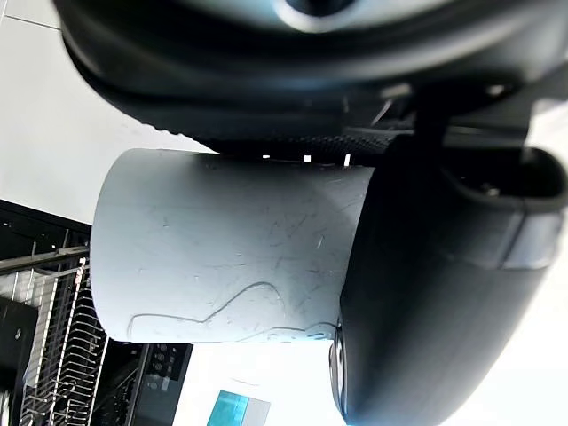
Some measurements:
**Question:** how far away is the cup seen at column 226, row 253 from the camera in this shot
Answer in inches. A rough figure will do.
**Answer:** approximately 3 inches

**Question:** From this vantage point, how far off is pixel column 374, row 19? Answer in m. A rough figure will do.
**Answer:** approximately 0.04 meters

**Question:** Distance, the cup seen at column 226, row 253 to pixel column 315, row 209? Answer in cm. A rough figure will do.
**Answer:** approximately 3 centimeters

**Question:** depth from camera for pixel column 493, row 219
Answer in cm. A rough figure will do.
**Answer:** approximately 4 centimeters

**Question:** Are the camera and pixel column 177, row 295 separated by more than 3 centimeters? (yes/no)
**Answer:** yes

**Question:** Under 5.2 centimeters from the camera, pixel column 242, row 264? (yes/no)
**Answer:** no

